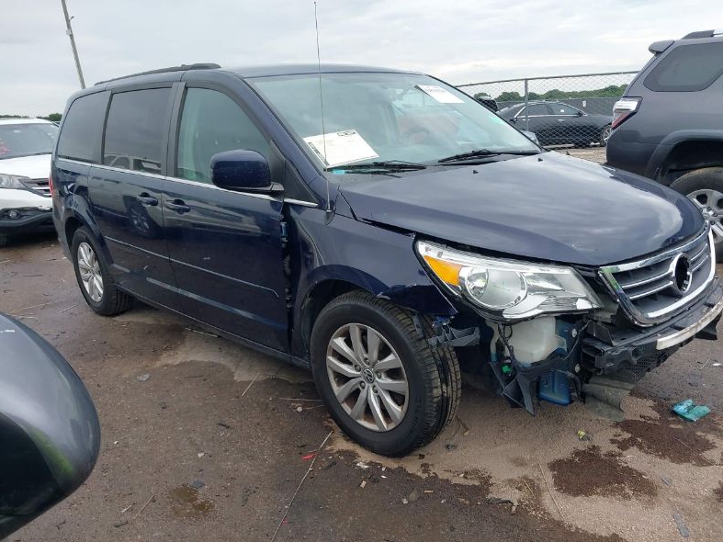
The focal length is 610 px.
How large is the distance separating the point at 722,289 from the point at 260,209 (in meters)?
2.36

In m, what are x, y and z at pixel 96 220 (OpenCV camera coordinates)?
(-2.04, -0.39, 4.76)

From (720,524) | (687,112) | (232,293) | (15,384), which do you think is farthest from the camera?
(687,112)

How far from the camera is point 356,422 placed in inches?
118

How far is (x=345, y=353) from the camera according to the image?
290cm

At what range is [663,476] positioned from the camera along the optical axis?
269 centimetres

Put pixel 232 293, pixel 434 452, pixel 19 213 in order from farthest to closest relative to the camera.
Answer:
1. pixel 19 213
2. pixel 232 293
3. pixel 434 452

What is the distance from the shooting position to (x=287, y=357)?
3337 millimetres

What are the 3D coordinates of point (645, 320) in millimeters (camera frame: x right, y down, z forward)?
(1153, 200, 2472)

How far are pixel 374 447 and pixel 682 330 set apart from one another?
58.0 inches

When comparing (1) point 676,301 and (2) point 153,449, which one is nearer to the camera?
(1) point 676,301

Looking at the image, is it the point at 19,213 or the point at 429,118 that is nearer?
the point at 429,118

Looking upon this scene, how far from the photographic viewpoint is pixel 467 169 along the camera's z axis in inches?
124

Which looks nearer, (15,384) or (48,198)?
(15,384)

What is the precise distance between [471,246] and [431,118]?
1.47m

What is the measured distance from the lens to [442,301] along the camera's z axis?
244 centimetres

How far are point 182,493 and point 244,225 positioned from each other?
4.41 ft

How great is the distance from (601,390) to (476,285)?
29.4 inches

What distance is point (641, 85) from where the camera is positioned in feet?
19.6

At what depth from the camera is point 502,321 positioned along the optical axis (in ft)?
7.76

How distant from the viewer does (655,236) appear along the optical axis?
2625mm

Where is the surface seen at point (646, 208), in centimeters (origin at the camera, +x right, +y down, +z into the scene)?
(131, -29, 281)

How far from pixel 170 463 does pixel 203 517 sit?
0.52 meters
